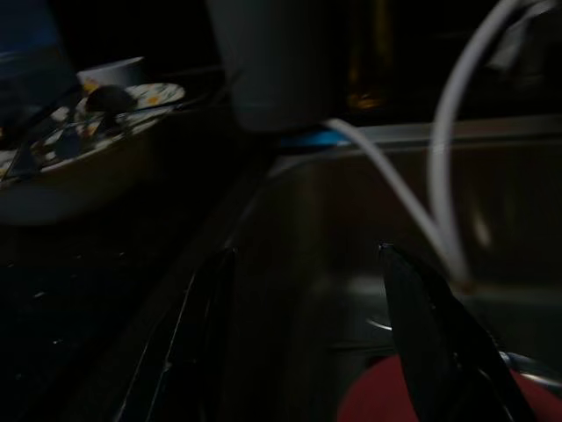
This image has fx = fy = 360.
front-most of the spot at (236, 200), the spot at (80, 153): The spot at (80, 153).
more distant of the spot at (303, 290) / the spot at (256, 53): The spot at (303, 290).
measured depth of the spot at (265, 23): 0.30 m.
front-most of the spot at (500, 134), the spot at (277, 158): The spot at (500, 134).
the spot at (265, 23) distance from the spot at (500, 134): 0.22 m.
